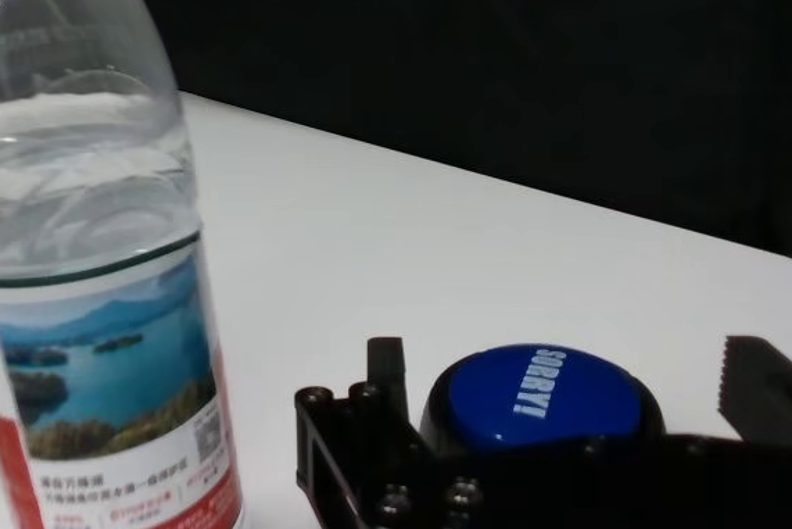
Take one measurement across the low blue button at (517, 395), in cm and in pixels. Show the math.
True span: about 6.6 cm
Edge pixels: (449, 404), (634, 382)
Span in the image = sqrt((634 - 449)^2 + (404 - 382)^2) = 186 px
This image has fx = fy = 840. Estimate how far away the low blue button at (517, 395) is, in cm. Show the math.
Depth = focal length * true span / span in the image = 840 * 6.6 / 186 = 29.8 cm
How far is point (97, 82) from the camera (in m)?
0.177
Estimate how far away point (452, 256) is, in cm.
47.9
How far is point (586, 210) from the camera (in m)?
0.532
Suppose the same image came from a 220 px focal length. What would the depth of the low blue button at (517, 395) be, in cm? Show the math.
Depth = focal length * true span / span in the image = 220 * 6.6 / 186 = 7.8 cm
